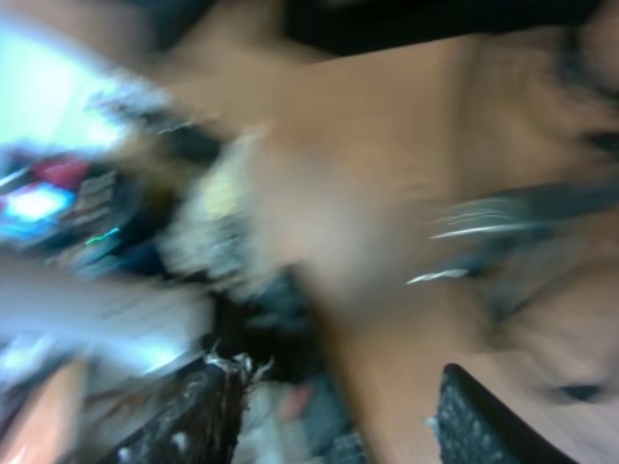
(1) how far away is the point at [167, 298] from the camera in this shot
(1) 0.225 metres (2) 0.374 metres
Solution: (2)
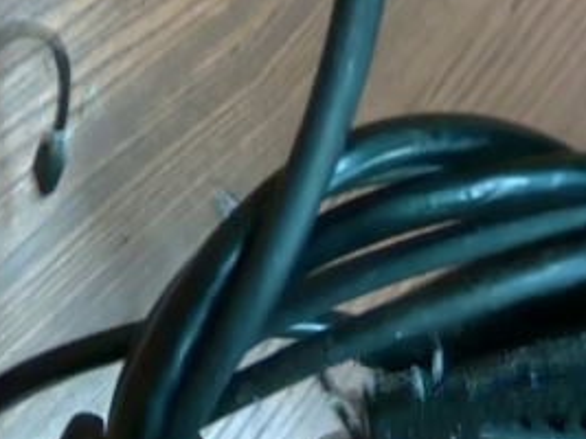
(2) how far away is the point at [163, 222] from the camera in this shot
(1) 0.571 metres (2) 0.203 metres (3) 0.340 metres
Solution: (3)
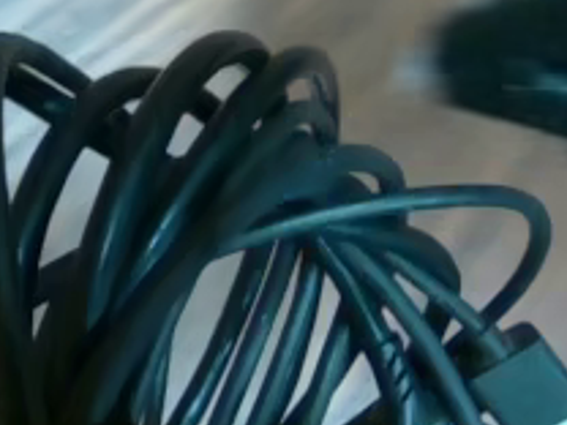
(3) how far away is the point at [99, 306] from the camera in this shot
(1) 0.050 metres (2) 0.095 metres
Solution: (2)
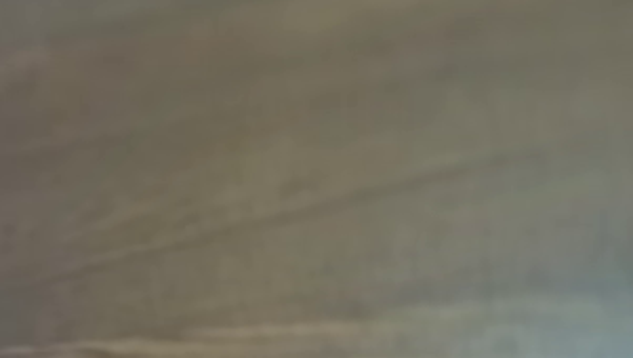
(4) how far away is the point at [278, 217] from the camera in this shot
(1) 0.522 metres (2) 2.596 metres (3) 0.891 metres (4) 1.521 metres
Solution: (1)
